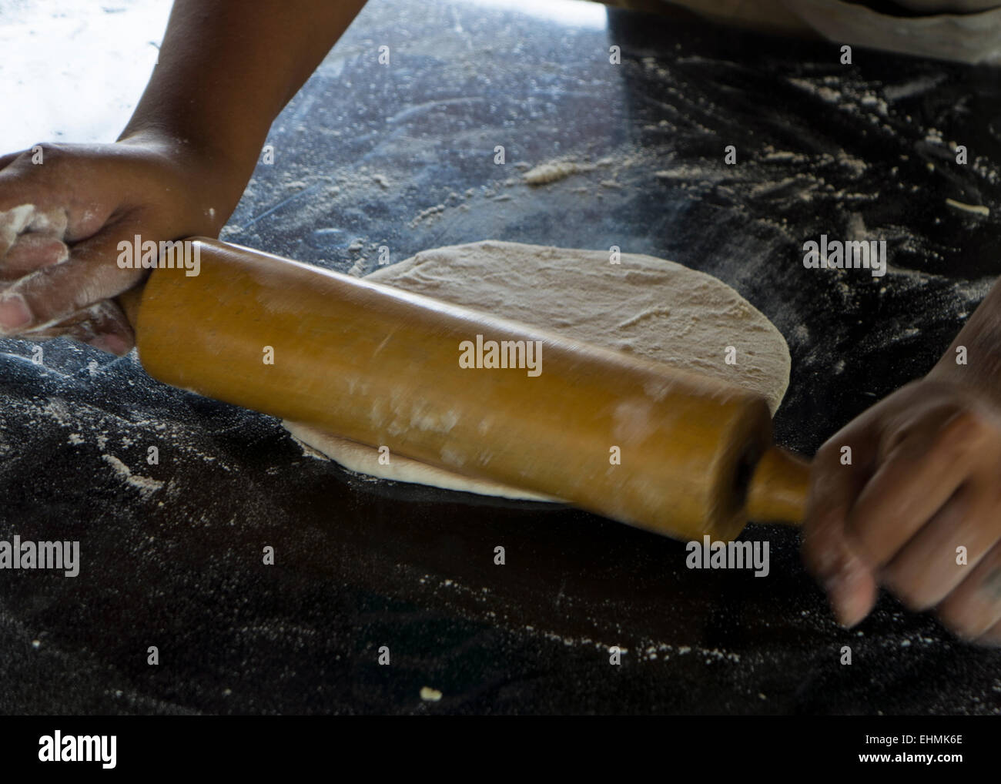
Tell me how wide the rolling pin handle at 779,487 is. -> 3 cm
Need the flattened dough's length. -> 26 cm
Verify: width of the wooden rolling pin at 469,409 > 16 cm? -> no
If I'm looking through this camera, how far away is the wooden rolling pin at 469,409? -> 63 cm
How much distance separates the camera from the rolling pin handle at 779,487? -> 60 cm
